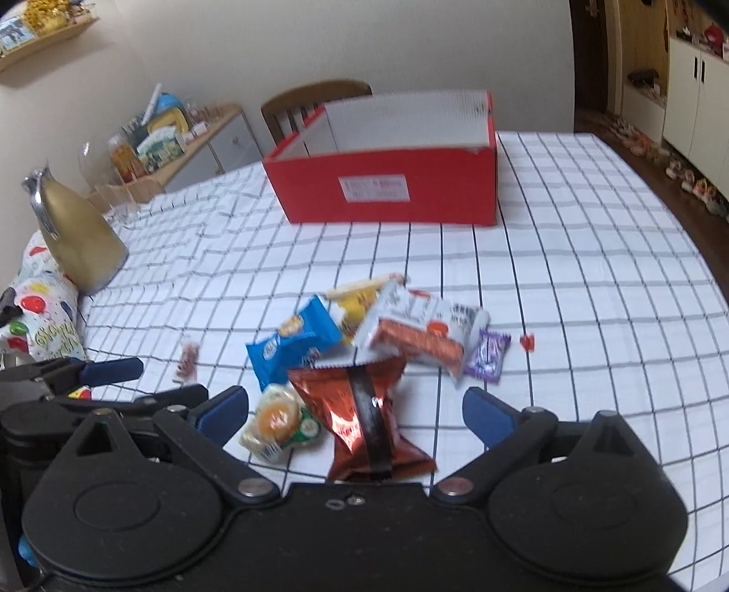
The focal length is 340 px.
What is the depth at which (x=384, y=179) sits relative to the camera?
36.1 centimetres

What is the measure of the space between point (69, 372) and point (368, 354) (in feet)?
0.82

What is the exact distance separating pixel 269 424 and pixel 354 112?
0.50 metres

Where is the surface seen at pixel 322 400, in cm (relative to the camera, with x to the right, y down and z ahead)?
(-2.4, 6.2, 22.8)

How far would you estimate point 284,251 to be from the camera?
0.44 m

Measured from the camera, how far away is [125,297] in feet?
1.61

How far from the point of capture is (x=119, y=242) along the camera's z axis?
22.47 inches

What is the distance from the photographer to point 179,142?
85.2 centimetres

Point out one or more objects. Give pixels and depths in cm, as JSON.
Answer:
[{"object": "purple candy", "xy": [488, 358], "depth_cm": 26.3}, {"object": "blue chip bag", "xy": [292, 346], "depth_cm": 29.7}, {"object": "white-and-orange pack", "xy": [419, 328], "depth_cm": 26.8}, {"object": "small brown snack stick", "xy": [187, 360], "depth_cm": 34.1}, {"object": "open red box", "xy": [387, 191], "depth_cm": 37.7}, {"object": "gold kettle", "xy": [78, 237], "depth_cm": 47.1}]

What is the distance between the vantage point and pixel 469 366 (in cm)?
26.3

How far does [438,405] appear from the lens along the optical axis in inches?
10.16

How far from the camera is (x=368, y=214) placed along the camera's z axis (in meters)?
0.42

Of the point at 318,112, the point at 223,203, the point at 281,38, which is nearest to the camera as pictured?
the point at 318,112

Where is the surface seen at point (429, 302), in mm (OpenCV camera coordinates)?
(61, -7, 283)

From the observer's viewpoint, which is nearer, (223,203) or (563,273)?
(563,273)

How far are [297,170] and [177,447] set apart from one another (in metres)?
0.38

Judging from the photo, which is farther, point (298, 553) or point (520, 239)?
point (520, 239)

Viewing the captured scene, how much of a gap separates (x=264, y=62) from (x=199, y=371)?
1.18m
